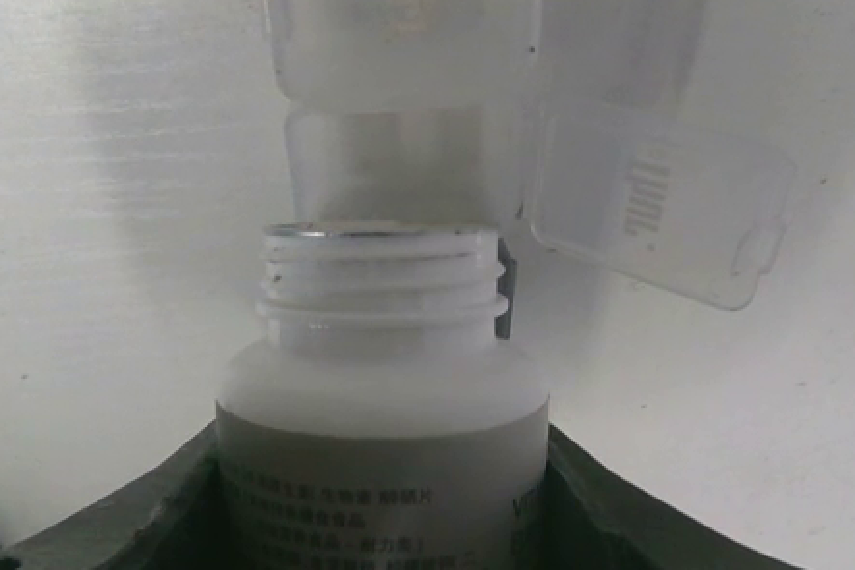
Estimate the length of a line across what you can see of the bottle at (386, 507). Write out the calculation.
Physical span ≈ 4.4 cm
Endpoints: (228, 507), (537, 507)
Span in the image = 537 − 228 = 309 px
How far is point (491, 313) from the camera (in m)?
0.10
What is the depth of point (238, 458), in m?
0.10
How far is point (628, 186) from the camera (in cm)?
11.5
